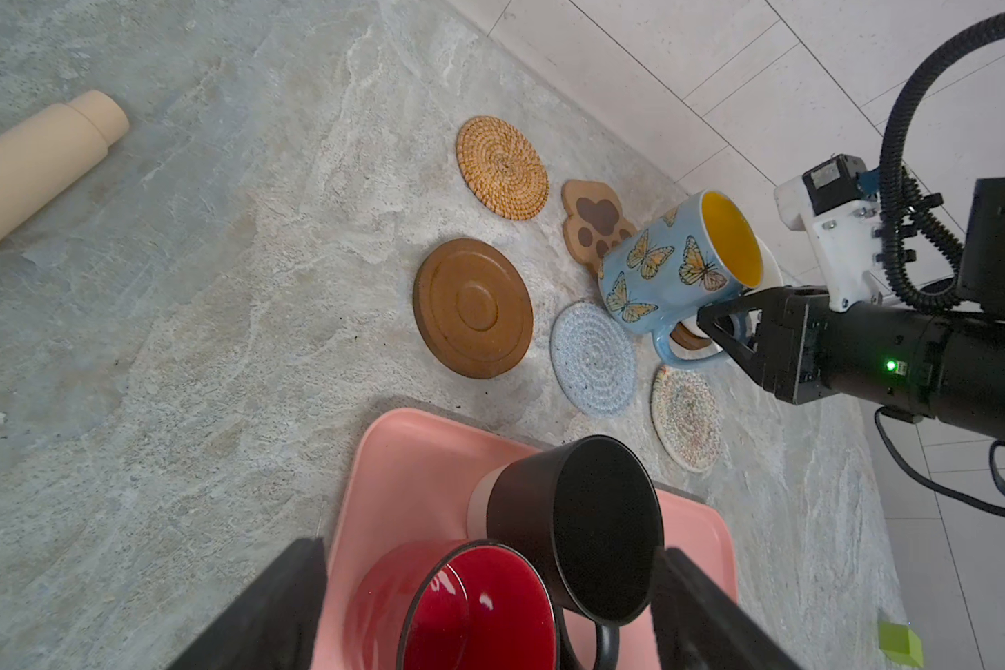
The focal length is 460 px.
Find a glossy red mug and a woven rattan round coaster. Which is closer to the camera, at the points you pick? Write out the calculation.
Glossy red mug: at (449, 612), depth ≈ 28.7 cm
Woven rattan round coaster: at (500, 163), depth ≈ 45.7 cm
Comparison: 28.7 < 45.7
Closer to the camera: glossy red mug
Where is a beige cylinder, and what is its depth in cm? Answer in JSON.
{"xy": [3, 175], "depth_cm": 22.5}
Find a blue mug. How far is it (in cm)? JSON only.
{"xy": [688, 264], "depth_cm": 37.1}
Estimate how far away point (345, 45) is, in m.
0.405
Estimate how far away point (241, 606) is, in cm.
7.2
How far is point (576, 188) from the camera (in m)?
0.507
